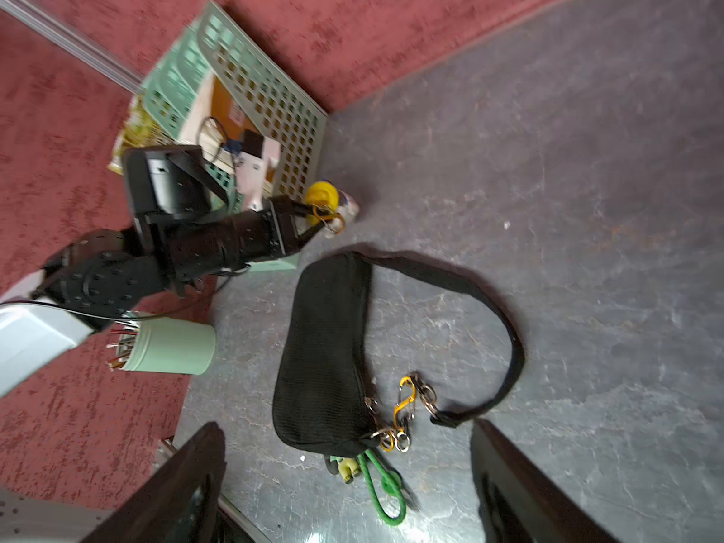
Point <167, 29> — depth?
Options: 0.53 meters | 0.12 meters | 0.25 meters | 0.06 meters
0.53 meters
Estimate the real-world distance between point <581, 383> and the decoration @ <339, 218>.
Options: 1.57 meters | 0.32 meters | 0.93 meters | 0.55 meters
0.32 meters
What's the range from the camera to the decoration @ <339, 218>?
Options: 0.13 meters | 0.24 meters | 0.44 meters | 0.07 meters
0.44 meters
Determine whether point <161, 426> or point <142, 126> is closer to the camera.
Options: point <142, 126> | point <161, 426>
point <142, 126>
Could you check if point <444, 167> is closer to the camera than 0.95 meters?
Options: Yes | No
Yes
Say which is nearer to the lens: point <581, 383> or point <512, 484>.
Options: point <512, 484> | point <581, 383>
point <512, 484>
